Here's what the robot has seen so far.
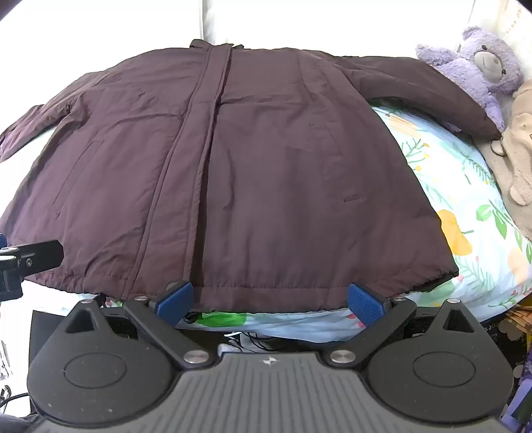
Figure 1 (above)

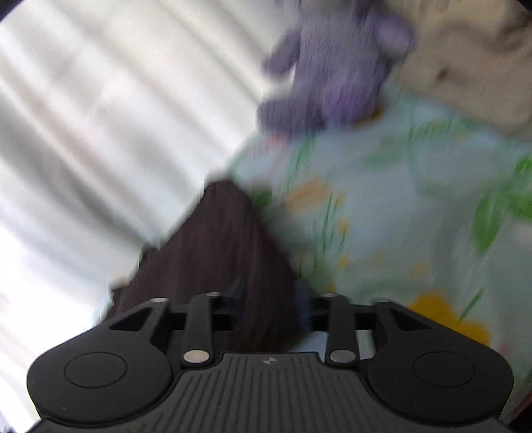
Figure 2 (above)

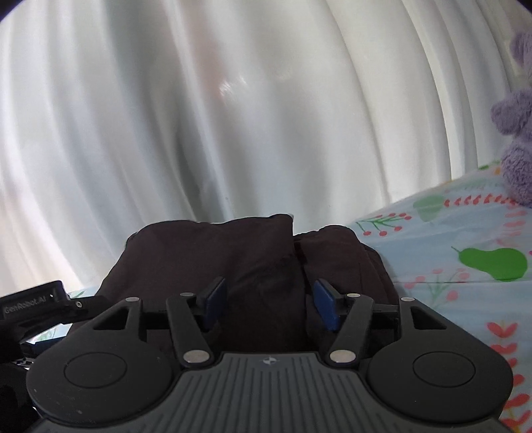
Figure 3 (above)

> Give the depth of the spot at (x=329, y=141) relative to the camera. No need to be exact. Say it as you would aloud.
Forty-six centimetres
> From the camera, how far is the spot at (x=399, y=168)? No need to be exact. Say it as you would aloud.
Forty-eight centimetres
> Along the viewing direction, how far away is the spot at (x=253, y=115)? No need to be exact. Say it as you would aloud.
Forty-four centimetres
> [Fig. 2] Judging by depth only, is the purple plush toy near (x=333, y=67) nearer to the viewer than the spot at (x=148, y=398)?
No
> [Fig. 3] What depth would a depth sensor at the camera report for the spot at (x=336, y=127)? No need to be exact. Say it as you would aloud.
Forty-five centimetres
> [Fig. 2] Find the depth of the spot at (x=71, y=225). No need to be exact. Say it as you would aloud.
Fifty-eight centimetres
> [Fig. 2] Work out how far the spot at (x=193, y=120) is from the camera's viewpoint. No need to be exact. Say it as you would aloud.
Fifty-eight centimetres
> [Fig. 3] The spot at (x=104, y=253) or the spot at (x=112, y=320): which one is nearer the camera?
The spot at (x=112, y=320)
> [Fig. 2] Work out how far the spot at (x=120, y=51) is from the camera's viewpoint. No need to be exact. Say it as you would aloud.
Forty centimetres
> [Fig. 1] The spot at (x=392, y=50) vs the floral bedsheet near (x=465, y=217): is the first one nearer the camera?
No
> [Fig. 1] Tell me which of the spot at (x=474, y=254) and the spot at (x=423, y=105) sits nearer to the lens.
The spot at (x=474, y=254)
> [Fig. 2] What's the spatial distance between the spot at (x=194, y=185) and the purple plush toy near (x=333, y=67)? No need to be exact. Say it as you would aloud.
Fifty centimetres
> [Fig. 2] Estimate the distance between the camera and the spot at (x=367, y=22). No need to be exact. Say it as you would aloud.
Twenty-six centimetres
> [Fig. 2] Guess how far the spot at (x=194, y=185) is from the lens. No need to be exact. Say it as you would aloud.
Sixty-nine centimetres
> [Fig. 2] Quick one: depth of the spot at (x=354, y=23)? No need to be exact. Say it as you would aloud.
Twenty-seven centimetres
